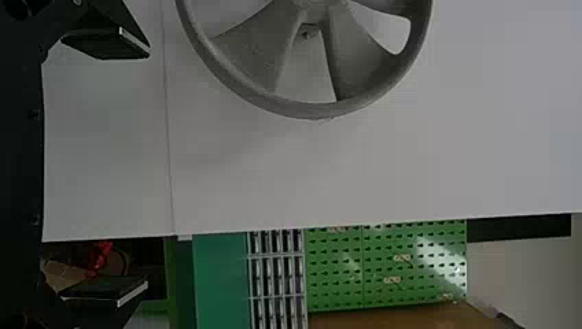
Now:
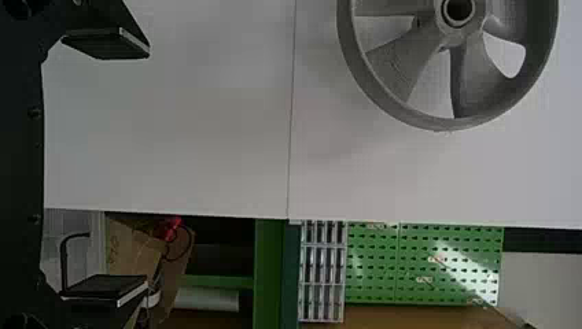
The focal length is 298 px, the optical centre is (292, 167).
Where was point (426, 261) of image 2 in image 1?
[392, 260]
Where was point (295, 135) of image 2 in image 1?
[174, 140]
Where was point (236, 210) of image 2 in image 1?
[114, 231]
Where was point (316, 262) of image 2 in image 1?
[274, 273]
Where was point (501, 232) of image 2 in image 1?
[464, 223]
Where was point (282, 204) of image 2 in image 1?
[166, 220]
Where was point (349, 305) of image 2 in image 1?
[316, 314]
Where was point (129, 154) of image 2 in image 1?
out of view
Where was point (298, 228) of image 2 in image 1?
[189, 245]
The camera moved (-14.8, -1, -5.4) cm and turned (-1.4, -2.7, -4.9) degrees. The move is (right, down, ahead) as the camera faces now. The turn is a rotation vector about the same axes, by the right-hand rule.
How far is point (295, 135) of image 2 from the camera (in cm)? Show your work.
Match in image 1: (174, 140)
Lens distortion: small
Corrected for the turn = (174, 140) rotated by (1.4, 2.7, 4.9) degrees = (193, 124)
Shift in x = 193 - 295 = -102 px
Pixels from centre = 193 - 292 = -99 px
Depth = (focal length * move right - pixels from centre * move ahead) / shift = (298 * (-14.8) - (-99) * (-5.4)) / (-102) = (-4410.4 - 534.6) / (-102) = -4945 / (-102) = 48.5 cm
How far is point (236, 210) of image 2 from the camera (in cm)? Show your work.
Match in image 1: (114, 231)
Lens distortion: small
Corrected for the turn = (114, 231) rotated by (1.4, 2.7, 4.9) degrees = (129, 207)
Shift in x = 129 - 236 = -107 px
Pixels from centre = 129 - 292 = -163 px
Depth = (focal length * move right - pixels from centre * move ahead) / shift = (298 * (-14.8) - (-163) * (-5.4)) / (-107) = (-4410.4 - 880.2) / (-107) = -5290.6 / (-107) = 49.4 cm
